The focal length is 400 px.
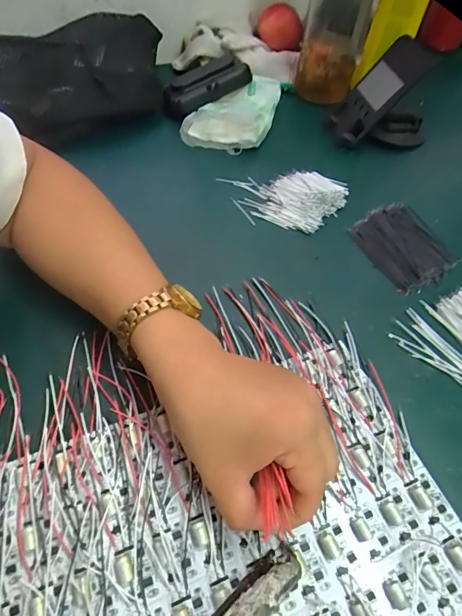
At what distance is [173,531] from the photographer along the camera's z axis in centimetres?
23.2

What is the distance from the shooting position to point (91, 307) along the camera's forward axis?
280mm

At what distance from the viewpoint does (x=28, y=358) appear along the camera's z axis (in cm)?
29.3

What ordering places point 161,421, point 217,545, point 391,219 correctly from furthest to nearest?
point 391,219 > point 161,421 > point 217,545

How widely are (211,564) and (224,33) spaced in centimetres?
58.9

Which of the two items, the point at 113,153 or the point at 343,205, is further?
the point at 113,153

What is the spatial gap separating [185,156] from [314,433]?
1.137 feet

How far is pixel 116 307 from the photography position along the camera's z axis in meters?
0.262

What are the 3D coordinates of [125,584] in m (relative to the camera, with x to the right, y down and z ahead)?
(-0.057, 0.149, 0.213)

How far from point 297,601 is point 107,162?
43.5 centimetres

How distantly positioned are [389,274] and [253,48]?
1.189 feet

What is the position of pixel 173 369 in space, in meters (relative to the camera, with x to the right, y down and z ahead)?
(-0.032, 0.034, 0.218)

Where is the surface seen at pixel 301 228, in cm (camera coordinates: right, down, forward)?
(6.8, -7.6, 38.2)

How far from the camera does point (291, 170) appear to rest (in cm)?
41.4

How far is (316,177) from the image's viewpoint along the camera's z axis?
1.366 ft

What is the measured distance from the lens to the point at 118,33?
0.486 metres

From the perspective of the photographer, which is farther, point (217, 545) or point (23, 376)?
point (23, 376)

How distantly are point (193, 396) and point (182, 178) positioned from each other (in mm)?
303

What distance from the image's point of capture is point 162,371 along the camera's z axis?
22.3 centimetres

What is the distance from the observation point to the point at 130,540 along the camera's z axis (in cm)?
22.8

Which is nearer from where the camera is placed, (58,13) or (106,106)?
(106,106)

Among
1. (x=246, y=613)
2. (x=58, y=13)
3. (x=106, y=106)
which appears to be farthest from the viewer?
(x=58, y=13)

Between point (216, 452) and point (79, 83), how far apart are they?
0.437m
